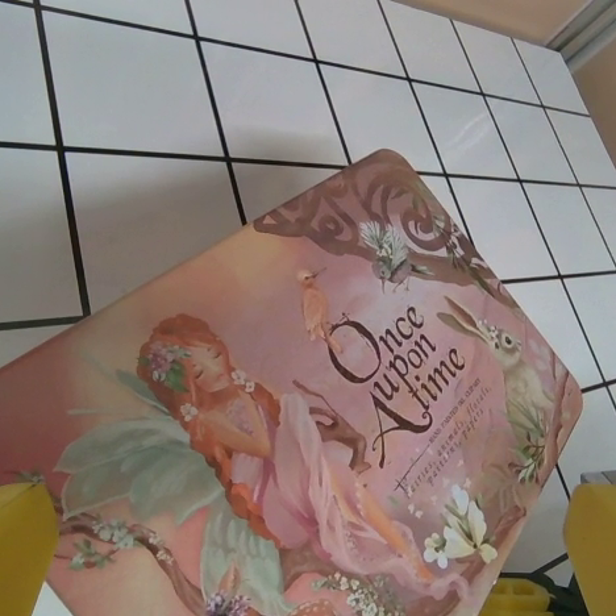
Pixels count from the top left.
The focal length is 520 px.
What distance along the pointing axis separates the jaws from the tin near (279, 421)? 89 mm.
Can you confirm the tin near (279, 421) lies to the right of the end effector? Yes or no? No.
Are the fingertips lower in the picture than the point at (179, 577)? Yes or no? No.
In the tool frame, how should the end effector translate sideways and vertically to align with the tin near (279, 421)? Left 11 mm, down 49 mm.
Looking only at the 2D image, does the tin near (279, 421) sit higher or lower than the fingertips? Higher.
